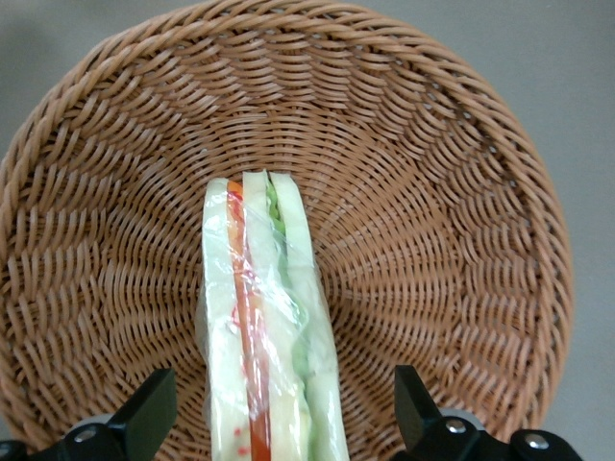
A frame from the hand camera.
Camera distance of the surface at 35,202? 0.186 m
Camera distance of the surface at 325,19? 0.172 m
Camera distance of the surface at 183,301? 0.224 m
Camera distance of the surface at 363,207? 0.224 m
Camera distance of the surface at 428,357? 0.230 m
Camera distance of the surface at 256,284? 0.153 m
